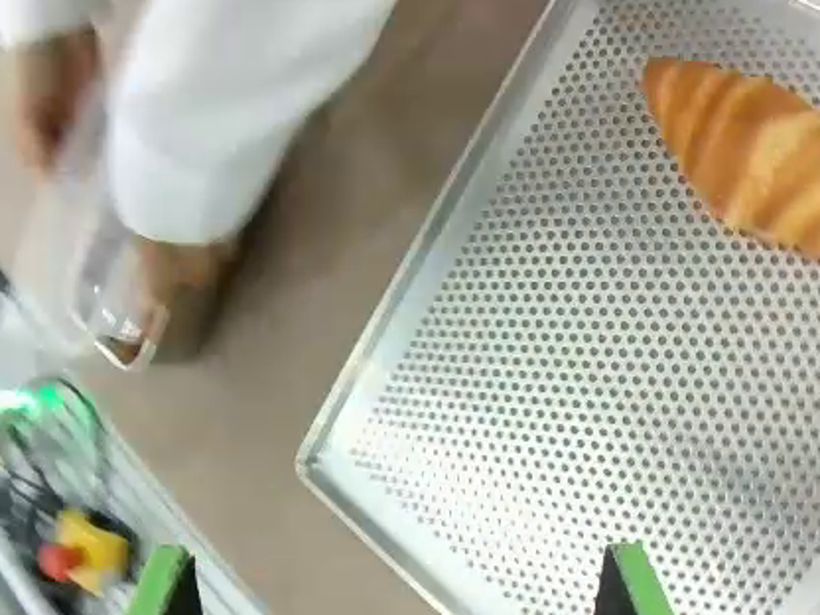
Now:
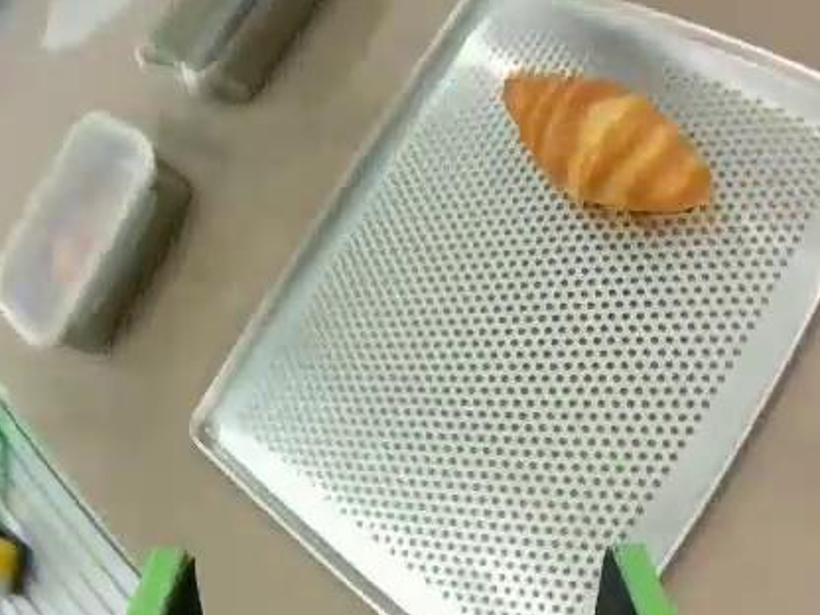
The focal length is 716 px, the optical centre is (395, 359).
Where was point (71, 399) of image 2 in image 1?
[163, 412]
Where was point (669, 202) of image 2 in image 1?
out of view
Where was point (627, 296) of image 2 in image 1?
[787, 348]
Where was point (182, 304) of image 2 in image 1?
[275, 316]
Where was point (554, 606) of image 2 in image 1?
out of view
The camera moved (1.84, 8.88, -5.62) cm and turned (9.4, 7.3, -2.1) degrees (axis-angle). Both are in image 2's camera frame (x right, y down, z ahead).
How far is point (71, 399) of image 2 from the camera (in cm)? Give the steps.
Match in image 1: (163, 412)
Lens distortion: too large to triangulate
Depth by eye ≈ 57.3 cm
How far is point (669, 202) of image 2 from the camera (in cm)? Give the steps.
Match in image 1: out of view, so can't triangulate
Depth by eye ≈ 36.5 cm
